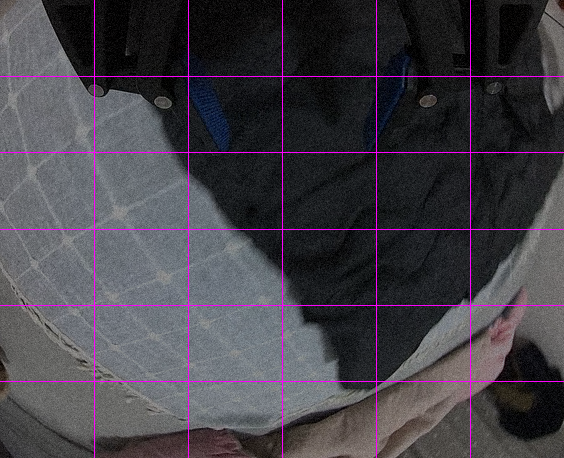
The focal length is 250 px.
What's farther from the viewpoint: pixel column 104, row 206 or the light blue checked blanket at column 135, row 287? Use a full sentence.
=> Given pixel column 104, row 206 and the light blue checked blanket at column 135, row 287, the farther one from the lens is the light blue checked blanket at column 135, row 287.
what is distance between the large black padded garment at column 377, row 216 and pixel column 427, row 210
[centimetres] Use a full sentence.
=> The distance of the large black padded garment at column 377, row 216 from pixel column 427, row 210 is about 5.9 cm.
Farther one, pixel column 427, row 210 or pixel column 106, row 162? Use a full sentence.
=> Of pixel column 427, row 210 and pixel column 106, row 162, the more distant from the viewpoint is pixel column 427, row 210.
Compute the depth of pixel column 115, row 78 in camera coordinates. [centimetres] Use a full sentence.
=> In camera coordinates, pixel column 115, row 78 has a depth of 5.8 cm.
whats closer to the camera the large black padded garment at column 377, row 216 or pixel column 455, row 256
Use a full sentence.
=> Between the large black padded garment at column 377, row 216 and pixel column 455, row 256, the one closer to the camera is the large black padded garment at column 377, row 216.
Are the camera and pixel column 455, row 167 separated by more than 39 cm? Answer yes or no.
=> no
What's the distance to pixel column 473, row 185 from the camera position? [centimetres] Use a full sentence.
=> The range from the camera to pixel column 473, row 185 is 20.1 cm.
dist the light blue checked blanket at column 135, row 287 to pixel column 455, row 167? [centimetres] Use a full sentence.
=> Going straight from the light blue checked blanket at column 135, row 287 to pixel column 455, row 167 covers 30.7 cm.
